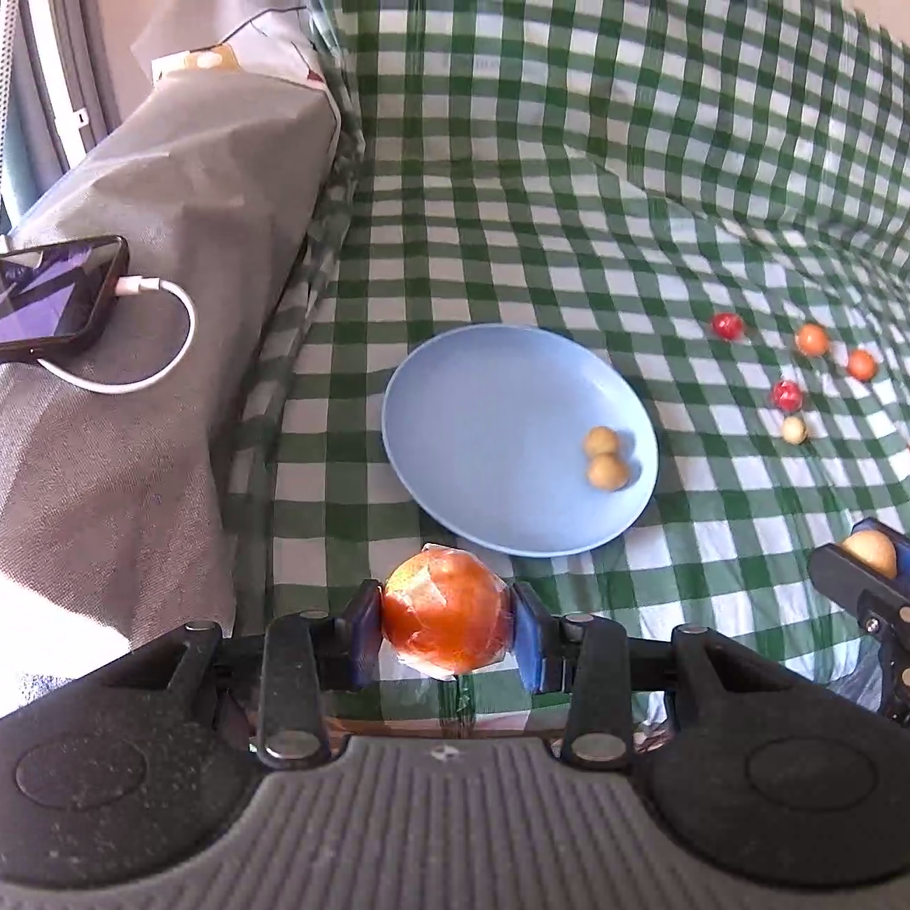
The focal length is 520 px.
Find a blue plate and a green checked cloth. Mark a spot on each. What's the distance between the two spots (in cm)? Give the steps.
Blue plate: pixel (464, 420), depth: about 37.1 cm
Green checked cloth: pixel (534, 209), depth: about 54.3 cm
Offset in the image plane: about 27.6 cm
Depth offset = 54.3 - 37.1 = 17.2 cm
Straight-line distance = sqrt(offset in the image plane^2 + depth offset^2) = sqrt(27.6^2 + 17.2^2) = 32.5 cm
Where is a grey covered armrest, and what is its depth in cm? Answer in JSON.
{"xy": [149, 420], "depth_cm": 20.8}
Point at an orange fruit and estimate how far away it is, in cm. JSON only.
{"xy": [445, 610], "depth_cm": 12.5}
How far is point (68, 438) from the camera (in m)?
0.179
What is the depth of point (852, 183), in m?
0.536
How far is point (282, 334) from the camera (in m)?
0.375
